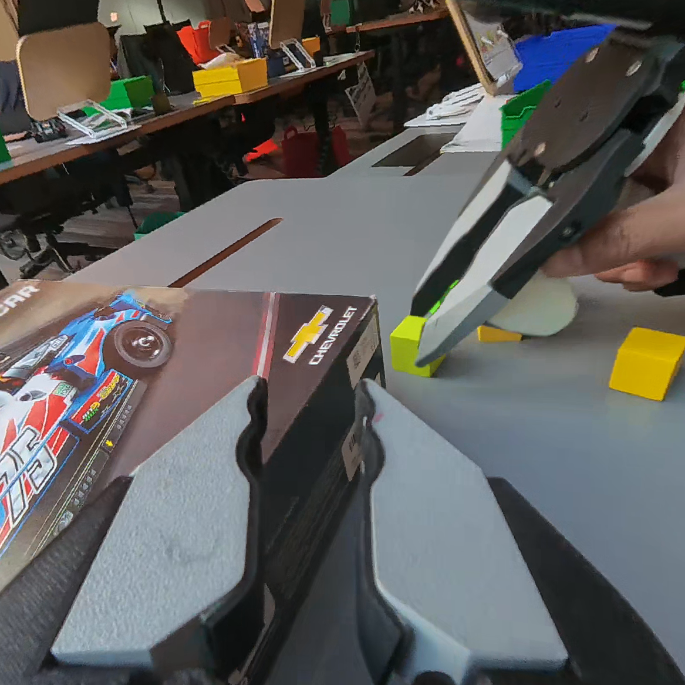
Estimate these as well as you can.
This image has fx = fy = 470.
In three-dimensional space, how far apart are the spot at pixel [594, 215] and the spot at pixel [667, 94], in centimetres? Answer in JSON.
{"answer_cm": 4.3}
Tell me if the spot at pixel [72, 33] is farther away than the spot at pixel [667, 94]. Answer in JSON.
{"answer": true}
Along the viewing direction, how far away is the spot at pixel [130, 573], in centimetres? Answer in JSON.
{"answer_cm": 6.7}
